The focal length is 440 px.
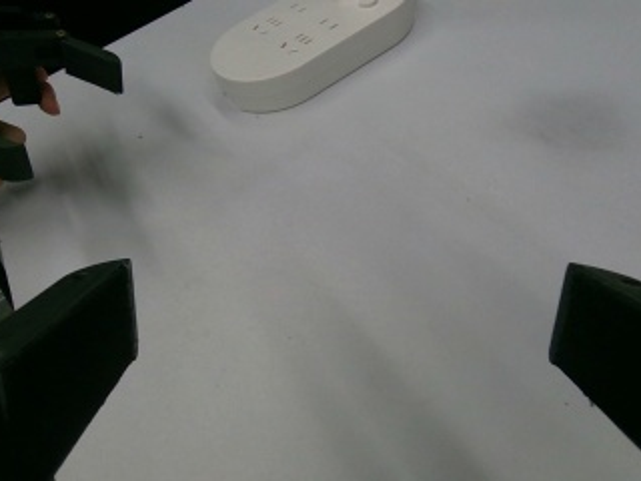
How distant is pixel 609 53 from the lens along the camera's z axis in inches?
11.60

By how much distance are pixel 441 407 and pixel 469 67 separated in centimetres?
24.1

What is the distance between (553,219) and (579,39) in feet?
0.53

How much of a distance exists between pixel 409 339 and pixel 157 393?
0.432ft

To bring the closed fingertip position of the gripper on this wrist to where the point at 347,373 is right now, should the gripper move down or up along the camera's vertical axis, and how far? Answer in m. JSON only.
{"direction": "down", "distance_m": 0.057}

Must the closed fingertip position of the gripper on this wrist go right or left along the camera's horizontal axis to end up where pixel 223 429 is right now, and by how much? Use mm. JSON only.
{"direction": "left", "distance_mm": 49}

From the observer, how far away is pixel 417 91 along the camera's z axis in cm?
31.5

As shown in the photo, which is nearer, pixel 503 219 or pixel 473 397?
pixel 473 397

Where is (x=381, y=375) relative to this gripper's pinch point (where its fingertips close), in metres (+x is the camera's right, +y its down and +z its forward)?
(0.025, 0.056, 0.091)

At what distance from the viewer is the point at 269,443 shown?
196 mm

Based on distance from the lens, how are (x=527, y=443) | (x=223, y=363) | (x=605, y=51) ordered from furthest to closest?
(x=605, y=51) → (x=223, y=363) → (x=527, y=443)

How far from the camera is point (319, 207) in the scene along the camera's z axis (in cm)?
27.1

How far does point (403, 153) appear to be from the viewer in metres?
0.28

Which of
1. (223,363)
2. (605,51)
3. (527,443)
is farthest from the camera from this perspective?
(605,51)

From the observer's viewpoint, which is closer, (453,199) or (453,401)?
(453,401)

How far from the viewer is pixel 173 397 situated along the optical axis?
0.717ft

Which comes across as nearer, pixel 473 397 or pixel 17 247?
pixel 473 397

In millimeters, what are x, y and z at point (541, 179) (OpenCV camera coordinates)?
(123, -34, 249)

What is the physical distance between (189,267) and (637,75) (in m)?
0.30

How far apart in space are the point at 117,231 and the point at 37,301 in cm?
24.5

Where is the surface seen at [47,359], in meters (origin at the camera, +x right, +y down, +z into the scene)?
(-0.041, 0.018, 0.063)

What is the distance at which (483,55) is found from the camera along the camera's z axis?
32.3 centimetres

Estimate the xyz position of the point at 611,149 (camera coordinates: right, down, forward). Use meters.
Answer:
(0.162, -0.051, 0.250)

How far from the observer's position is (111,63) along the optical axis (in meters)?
0.27

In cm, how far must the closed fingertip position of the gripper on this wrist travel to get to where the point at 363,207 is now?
15.5

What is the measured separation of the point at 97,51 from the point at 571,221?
299mm

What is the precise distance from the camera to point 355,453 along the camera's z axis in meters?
0.19
